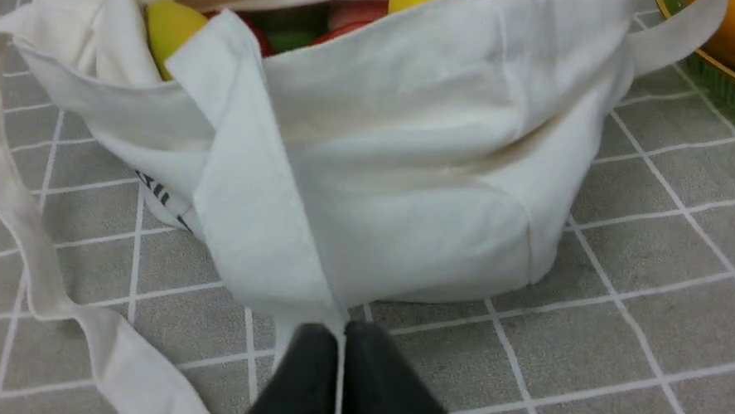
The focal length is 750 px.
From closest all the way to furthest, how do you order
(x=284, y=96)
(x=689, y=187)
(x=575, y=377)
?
(x=284, y=96), (x=575, y=377), (x=689, y=187)

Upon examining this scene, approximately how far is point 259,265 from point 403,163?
71 millimetres

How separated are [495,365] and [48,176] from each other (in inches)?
9.23

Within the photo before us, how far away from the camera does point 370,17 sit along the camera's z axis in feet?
1.058

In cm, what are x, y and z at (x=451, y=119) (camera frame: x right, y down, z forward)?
(2.6, -2.7, 23.4)

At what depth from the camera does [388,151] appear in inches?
9.03

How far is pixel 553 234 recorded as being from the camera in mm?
245

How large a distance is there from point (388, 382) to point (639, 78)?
0.343m

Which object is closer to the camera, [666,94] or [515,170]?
[515,170]

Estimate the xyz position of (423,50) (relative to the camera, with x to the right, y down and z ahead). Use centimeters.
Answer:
(1.6, -4.6, 22.0)

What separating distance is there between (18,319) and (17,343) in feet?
0.042

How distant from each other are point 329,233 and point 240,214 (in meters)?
0.052

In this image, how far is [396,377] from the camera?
0.096 meters

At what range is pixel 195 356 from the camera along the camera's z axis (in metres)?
0.282

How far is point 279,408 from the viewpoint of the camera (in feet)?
0.289

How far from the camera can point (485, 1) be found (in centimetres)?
21.6

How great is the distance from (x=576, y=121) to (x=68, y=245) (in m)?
0.222

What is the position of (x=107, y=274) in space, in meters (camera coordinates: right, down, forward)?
(-0.111, 0.029, 0.316)

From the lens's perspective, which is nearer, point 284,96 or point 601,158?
point 284,96

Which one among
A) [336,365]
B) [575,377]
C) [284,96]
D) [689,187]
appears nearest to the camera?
[336,365]

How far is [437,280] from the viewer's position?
0.792 feet

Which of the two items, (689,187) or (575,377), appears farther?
(689,187)

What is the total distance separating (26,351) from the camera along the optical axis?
0.287 metres
